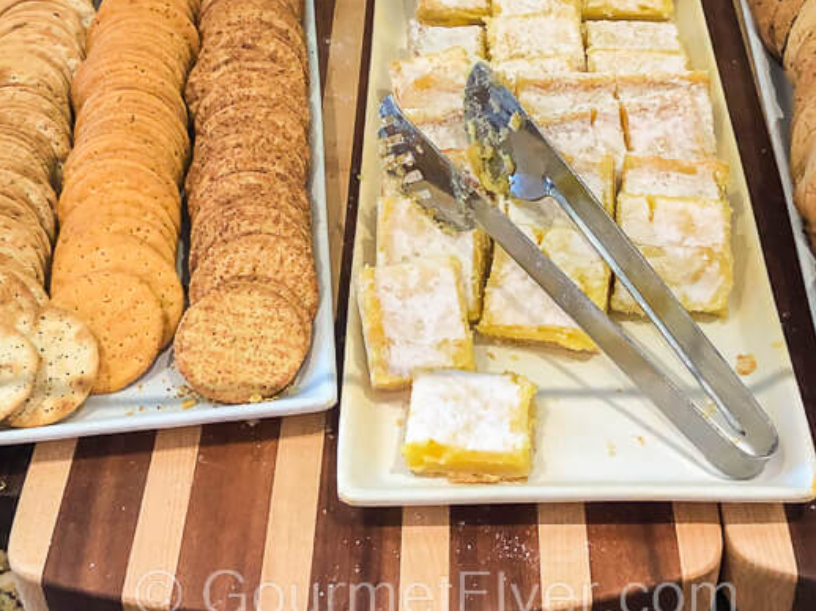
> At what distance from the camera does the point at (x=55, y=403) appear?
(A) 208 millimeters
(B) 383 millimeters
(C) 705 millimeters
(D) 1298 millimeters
(C)
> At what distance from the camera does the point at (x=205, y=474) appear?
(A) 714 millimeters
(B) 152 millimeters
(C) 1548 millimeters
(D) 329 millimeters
(A)
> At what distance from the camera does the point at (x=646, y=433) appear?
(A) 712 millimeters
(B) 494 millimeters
(A)
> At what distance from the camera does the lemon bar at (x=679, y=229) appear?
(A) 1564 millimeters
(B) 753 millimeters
(B)
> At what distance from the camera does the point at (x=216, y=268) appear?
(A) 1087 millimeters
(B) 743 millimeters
(B)
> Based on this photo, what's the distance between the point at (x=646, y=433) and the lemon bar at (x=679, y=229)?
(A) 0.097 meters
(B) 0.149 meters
(A)
